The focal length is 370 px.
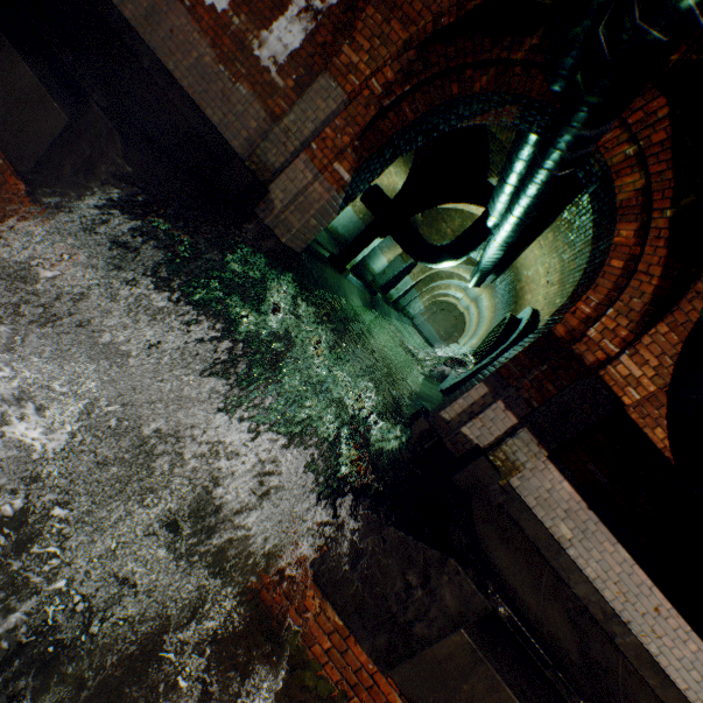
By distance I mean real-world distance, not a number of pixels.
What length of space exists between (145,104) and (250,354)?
3851mm

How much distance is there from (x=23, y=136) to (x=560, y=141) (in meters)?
5.41

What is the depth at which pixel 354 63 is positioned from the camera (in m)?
4.73

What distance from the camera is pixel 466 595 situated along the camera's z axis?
8.42 feet

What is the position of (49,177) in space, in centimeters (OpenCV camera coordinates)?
(-258, -148, 324)

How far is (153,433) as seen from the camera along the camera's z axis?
3.43 m

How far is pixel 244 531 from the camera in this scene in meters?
3.04

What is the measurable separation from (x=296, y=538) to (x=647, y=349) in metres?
4.14

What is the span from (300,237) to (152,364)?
2.98 meters

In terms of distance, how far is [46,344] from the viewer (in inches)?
135

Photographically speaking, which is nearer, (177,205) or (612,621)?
(177,205)

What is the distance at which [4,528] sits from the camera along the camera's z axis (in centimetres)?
388

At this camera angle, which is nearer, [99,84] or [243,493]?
[243,493]

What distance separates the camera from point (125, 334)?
10.8 ft

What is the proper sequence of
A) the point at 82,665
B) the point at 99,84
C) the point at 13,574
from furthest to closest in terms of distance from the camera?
the point at 99,84
the point at 13,574
the point at 82,665

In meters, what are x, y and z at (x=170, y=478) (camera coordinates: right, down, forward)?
(-1.49, 1.05, 3.06)

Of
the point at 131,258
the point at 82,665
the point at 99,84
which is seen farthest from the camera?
the point at 99,84

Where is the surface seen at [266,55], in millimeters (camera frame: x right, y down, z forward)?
(-1173, -4071, 5227)

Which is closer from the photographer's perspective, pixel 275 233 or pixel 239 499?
pixel 239 499

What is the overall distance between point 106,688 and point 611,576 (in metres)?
5.54

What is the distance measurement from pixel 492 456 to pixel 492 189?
6.96 metres

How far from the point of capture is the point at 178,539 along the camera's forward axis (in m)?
3.41

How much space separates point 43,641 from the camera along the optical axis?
150 inches
